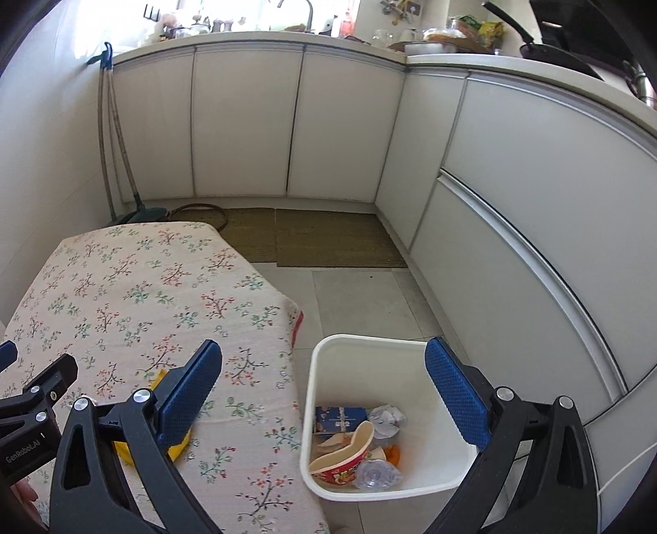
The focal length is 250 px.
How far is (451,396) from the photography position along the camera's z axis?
0.079m

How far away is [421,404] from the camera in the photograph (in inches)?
15.04

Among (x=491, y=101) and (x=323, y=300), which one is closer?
(x=491, y=101)

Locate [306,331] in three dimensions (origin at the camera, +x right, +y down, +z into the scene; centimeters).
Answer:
(-4.5, 16.0, 66.4)

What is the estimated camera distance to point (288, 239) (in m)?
0.963

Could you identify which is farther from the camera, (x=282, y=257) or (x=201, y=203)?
(x=201, y=203)

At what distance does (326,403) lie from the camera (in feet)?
1.508

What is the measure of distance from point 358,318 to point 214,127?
859mm

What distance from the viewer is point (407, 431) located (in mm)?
402

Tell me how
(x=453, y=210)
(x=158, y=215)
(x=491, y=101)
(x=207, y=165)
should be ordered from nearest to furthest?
(x=491, y=101)
(x=453, y=210)
(x=158, y=215)
(x=207, y=165)

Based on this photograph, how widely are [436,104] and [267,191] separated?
742 millimetres

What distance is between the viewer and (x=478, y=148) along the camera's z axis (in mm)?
484

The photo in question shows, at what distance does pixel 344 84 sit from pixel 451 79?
1.339ft

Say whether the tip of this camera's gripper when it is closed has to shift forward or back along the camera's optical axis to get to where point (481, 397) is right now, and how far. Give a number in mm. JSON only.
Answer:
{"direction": "back", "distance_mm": 65}

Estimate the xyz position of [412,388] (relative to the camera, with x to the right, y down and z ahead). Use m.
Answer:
(0.160, 0.210, 0.402)

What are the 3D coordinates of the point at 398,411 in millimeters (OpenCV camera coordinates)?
(147, 275, 428)

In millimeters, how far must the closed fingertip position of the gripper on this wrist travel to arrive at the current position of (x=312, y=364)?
195

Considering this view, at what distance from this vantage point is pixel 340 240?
1.007 meters

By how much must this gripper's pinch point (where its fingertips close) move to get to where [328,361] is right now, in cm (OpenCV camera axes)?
(0.6, 9.4, 22.4)

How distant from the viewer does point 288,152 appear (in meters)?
0.918

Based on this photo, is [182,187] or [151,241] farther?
[182,187]

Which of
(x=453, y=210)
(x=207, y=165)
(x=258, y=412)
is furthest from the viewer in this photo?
(x=207, y=165)

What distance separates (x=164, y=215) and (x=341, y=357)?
894mm

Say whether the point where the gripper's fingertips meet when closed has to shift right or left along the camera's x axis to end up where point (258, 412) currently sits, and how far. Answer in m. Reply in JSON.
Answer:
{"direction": "left", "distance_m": 0.075}

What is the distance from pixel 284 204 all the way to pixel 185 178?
45.8cm

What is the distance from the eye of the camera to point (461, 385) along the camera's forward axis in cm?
7.4

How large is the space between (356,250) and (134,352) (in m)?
0.826
